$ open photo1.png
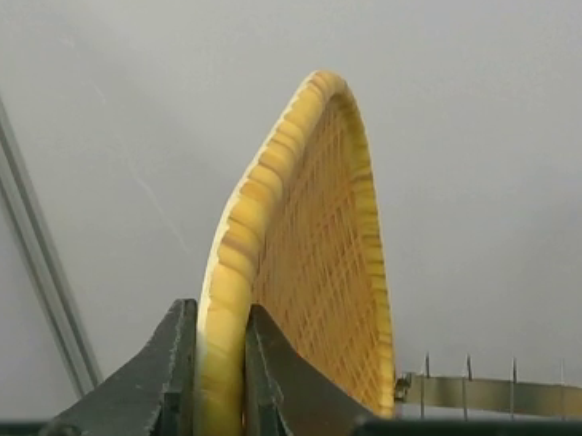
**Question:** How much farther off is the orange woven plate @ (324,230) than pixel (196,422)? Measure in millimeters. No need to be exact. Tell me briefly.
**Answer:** Looks like 123 mm.

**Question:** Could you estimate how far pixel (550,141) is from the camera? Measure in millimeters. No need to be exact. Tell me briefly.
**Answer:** The camera is 477 mm from pixel (550,141).

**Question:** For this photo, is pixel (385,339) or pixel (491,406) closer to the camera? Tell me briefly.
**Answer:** That's pixel (385,339).

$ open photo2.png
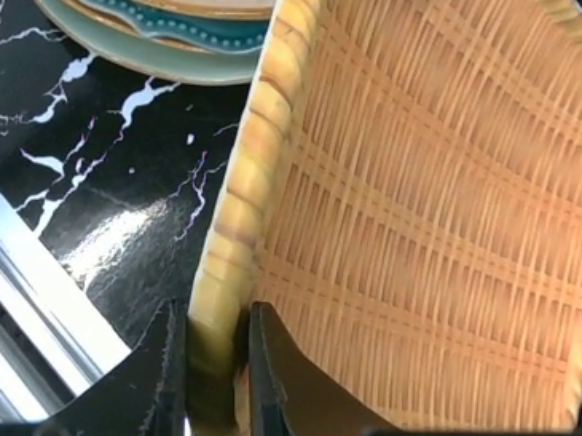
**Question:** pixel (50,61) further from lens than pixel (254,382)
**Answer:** Yes

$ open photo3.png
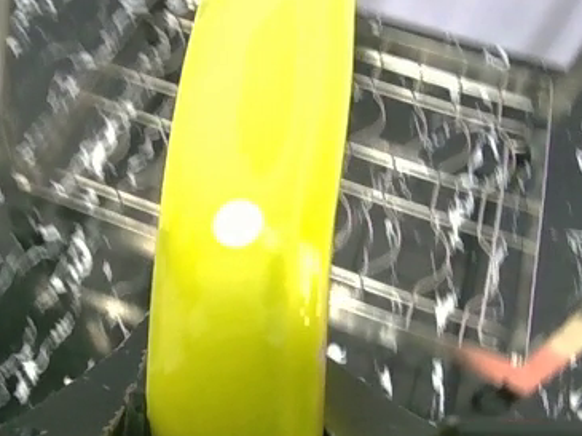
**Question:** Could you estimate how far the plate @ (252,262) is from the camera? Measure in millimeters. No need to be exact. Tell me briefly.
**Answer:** Its depth is about 73 mm.

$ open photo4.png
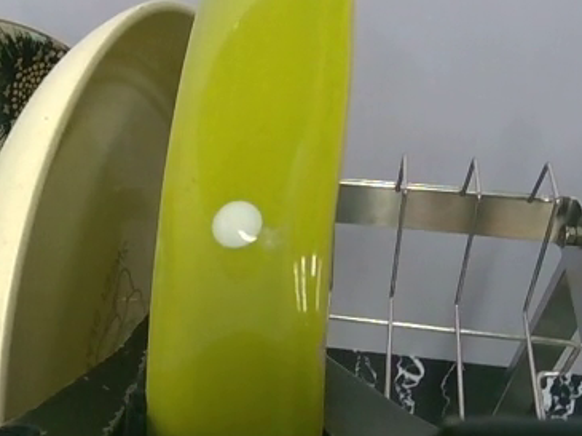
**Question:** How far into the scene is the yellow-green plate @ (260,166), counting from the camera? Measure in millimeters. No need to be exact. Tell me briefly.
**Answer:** The yellow-green plate @ (260,166) sits about 83 mm away.

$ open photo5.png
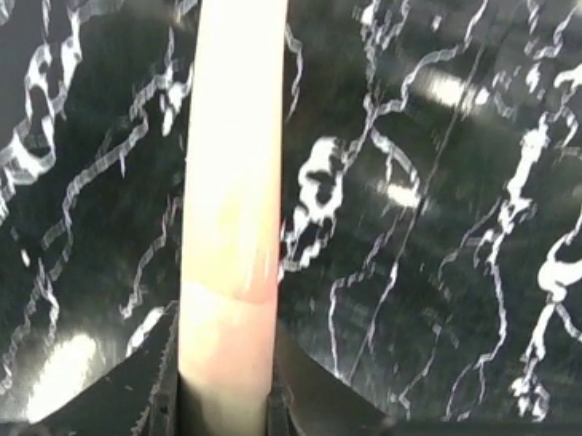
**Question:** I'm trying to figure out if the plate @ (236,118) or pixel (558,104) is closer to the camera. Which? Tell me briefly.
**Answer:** Going with the plate @ (236,118).

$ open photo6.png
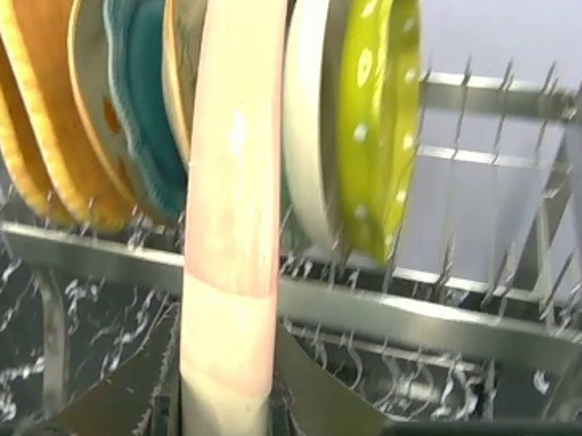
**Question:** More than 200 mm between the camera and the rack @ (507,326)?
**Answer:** Yes

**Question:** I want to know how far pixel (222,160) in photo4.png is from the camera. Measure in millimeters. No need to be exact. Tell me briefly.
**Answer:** Around 84 mm.

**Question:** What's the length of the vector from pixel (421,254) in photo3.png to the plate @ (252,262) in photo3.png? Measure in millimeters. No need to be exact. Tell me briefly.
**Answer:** ~472 mm

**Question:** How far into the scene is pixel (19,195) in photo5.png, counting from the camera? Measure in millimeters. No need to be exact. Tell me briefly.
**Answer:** It's roughly 328 mm from the lens.

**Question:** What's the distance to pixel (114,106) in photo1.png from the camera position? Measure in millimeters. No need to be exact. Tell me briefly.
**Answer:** Its depth is about 607 mm.

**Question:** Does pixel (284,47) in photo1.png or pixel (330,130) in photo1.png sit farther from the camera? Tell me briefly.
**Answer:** I'd go with pixel (284,47) in photo1.png.

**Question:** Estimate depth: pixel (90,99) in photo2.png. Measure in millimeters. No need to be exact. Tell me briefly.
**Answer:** 285 mm or so.

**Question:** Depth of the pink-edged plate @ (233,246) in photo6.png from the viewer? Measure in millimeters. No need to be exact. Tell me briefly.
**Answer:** Approximately 92 mm.

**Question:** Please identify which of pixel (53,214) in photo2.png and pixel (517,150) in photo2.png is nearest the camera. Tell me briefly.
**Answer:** Pixel (517,150) in photo2.png, by the look of it.

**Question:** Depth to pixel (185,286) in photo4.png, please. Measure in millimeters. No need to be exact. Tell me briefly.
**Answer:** 81 mm, roughly.

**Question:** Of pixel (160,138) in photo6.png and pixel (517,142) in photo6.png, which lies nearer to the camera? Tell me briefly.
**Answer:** I'd say pixel (160,138) in photo6.png.

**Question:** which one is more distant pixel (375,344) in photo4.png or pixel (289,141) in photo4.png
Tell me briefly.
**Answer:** Pixel (375,344) in photo4.png lies farther out.

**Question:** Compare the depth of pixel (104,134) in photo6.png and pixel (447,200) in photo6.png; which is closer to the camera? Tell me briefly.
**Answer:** I'd say pixel (104,134) in photo6.png.

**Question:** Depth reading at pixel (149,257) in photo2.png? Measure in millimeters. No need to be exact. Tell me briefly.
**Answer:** It's about 272 mm away.

